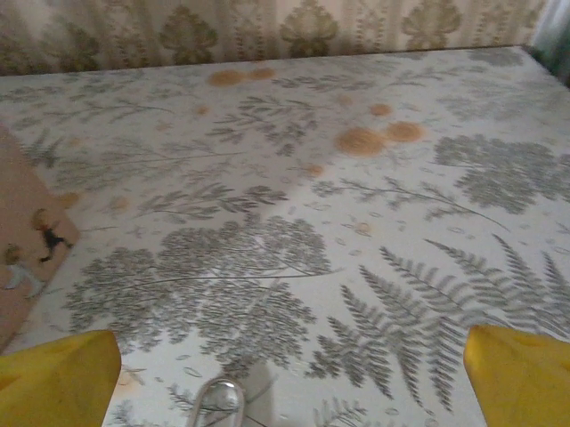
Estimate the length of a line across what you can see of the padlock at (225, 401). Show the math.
Real size: about 2.3 cm
Opposite edges: (195, 401), (244, 401)
Size in the image = 244 - 195 = 49 px
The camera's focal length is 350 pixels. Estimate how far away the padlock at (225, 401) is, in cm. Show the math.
Depth = focal length * real size / size in the image = 350 * 2.3 / 49 = 16.4 cm
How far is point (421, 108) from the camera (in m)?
0.32
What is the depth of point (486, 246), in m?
0.21
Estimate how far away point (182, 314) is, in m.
0.19
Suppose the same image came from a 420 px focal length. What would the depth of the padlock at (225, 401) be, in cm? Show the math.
Depth = focal length * real size / size in the image = 420 * 2.3 / 49 = 19.7 cm
